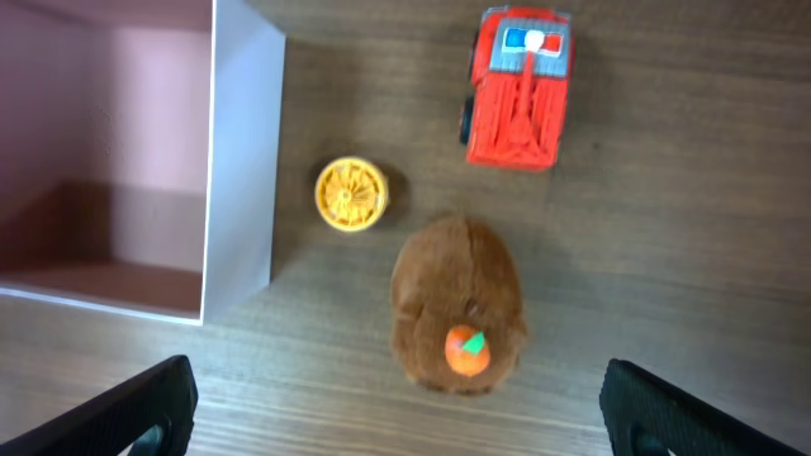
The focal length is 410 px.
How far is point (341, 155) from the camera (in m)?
0.307
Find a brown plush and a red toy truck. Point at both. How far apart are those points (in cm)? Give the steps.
Brown plush: at (454, 278), depth ≈ 21.7 cm
Red toy truck: at (522, 51), depth ≈ 21.9 cm
Difference across the image ≈ 12.6 cm
Depth difference = 21.9 - 21.7 = 0.2 cm
Straight-line distance = √(difference across the image² + depth difference²) = √(12.6² + 0.2²) = 12.6 cm
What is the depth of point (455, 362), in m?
0.189
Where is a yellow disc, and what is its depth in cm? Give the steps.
Position in the image: (350, 185)
Edge pixels: (351, 157), (351, 231)
Size in pixels = 231 - 157 = 74 px
Physical size ≈ 5.1 cm
Distance from the camera = focal length × physical size / size in pixels = 410 × 5.1 / 74 = 28.3 cm
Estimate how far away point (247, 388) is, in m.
0.341
